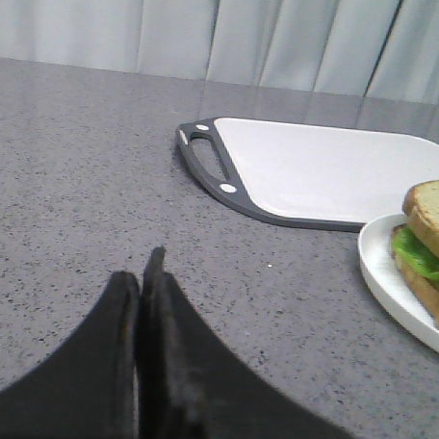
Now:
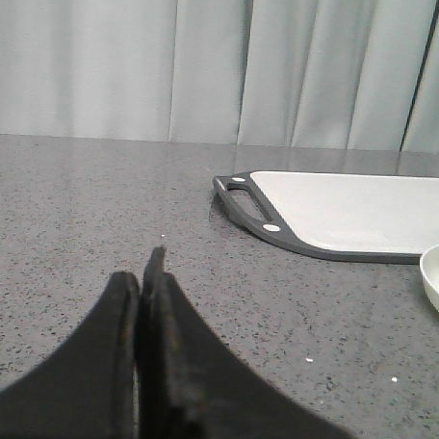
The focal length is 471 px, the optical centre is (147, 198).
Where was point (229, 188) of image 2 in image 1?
[192, 137]
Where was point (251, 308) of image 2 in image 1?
[200, 277]
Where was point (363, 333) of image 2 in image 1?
[298, 306]
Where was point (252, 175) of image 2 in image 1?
[216, 123]
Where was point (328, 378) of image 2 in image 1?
[261, 352]
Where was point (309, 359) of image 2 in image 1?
[246, 332]
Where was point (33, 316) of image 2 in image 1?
out of view
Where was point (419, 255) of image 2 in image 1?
[361, 225]
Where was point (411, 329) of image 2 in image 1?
[341, 302]
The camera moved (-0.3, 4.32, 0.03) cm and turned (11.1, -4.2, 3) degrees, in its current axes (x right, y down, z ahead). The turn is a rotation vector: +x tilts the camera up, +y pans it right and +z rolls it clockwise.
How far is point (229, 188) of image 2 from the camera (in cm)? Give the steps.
Same point in image 1: (192, 137)
Lens distortion: small
With the camera's turn undone = (192, 137) rotated by (-11.1, 4.2, -3) degrees = (226, 225)
Parallax in y = 225 - 188 = 37 px
Pixels from centre = 225 - 198 = 27 px
Depth = (focal length * move down - pixels from centre * move ahead) / parallax = (471 * 4.32 - 27 * 0.03) / 37 = (2034.72 - 0.81) / 37 = 2033.91 / 37 = 55.0 cm
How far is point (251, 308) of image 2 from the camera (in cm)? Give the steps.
Same point in image 1: (200, 277)
Lens distortion: small
With the camera's turn undone = (200, 277) rotated by (-11.1, 4.2, -3) degrees = (246, 373)
Parallax in y = 373 - 308 = 65 px
Pixels from centre = 373 - 198 = 175 px
Depth = (focal length * move down - pixels from centre * move ahead) / parallax = (471 * 4.32 - 175 * 0.03) / 65 = (2034.72 - 5.25) / 65 = 2029.47 / 65 = 31.2 cm
